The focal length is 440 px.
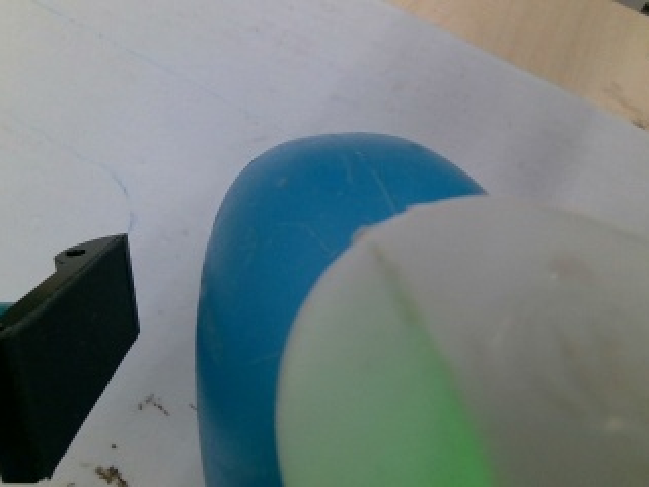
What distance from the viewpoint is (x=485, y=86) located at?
0.914 ft

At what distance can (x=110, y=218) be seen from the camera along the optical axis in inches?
8.80

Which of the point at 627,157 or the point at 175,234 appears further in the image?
the point at 627,157

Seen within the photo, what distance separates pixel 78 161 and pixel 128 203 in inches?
1.56

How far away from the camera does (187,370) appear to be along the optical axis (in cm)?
20.3

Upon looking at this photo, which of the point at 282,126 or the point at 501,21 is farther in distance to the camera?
the point at 501,21

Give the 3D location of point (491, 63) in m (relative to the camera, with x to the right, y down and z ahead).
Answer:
(0.106, -0.114, 0.286)

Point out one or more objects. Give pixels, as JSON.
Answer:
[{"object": "white cap", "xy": [518, 345]}]

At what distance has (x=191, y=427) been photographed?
195 mm

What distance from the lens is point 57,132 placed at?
237mm

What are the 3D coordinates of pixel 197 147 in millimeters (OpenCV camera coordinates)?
(-71, -54, 243)

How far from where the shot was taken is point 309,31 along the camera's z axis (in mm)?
279

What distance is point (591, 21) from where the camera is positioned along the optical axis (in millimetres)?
333

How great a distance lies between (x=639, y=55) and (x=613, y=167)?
0.120 meters

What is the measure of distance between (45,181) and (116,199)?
0.041 meters

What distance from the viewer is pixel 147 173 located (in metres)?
0.234

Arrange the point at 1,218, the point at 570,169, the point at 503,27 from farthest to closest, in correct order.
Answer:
the point at 503,27 > the point at 570,169 > the point at 1,218

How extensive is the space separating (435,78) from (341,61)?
2.31 inches
